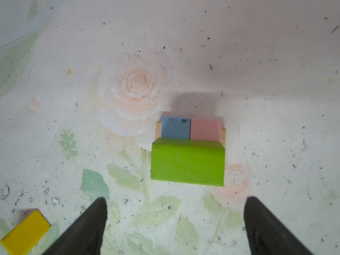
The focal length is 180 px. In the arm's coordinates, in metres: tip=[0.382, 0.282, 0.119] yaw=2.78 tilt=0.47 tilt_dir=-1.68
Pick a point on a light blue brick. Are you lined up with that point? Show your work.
Light blue brick: pixel (175, 128)
Where the gripper would land: (182, 169)
Error right in the image ~ -0.007 m
Error up in the image ~ 0.028 m
Image right, in the arm's axes = (cos(yaw), sin(yaw)) = (cos(2.78), sin(2.78)) = (-0.935, 0.354)
Image up, in the arm's axes = (-sin(yaw), cos(yaw)) = (-0.354, -0.935)
Move = error right * image right + error up * image up = -0.007 * (-0.935, 0.354) + 0.028 * (-0.354, -0.935) = (-0.003, -0.029) m
Target = tip + move = (0.382, 0.282) + (-0.003, -0.029) = (0.379, 0.253) m
Length of the move = sqrt((-0.003)**2 + (-0.029)**2) = 0.029 m
Lined up (within 0.02 m)? 0.029 >= 0.02, so no
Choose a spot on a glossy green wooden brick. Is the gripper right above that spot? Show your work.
Glossy green wooden brick: pixel (188, 161)
Where the gripper would land: (182, 169)
Error right in the image ~ 0.005 m
Error up in the image ~ 0.006 m
Image right, in the arm's axes = (cos(yaw), sin(yaw)) = (cos(2.78), sin(2.78)) = (-0.935, 0.354)
Image up, in the arm's axes = (-sin(yaw), cos(yaw)) = (-0.354, -0.935)
Move = error right * image right + error up * image up = 0.005 * (-0.935, 0.354) + 0.006 * (-0.354, -0.935) = (-0.007, -0.004) m
Target = tip + move = (0.382, 0.282) + (-0.007, -0.004) = (0.375, 0.278) m
Length of the move = sqrt((-0.007)**2 + (-0.004)**2) = 0.008 m
Lined up (within 0.02 m)? 0.008 < 0.02, so yes
